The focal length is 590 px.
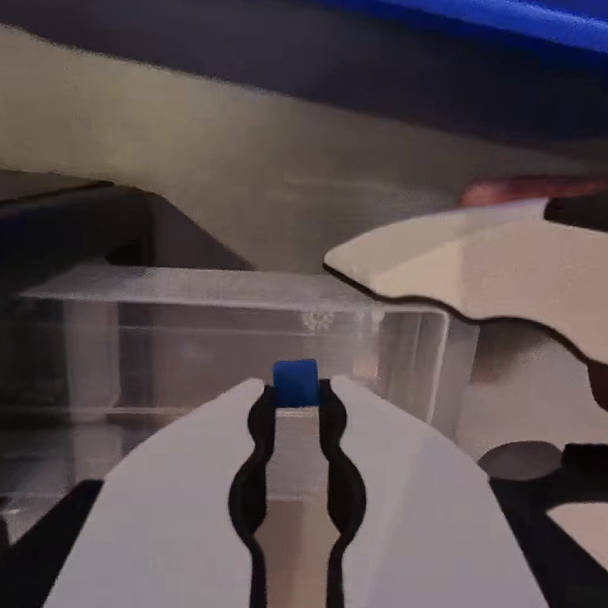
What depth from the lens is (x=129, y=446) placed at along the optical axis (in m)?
0.181

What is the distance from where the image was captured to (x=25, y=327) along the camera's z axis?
0.567 ft

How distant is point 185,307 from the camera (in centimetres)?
17.1

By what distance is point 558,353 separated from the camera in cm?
23.6

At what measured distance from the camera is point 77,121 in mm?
230
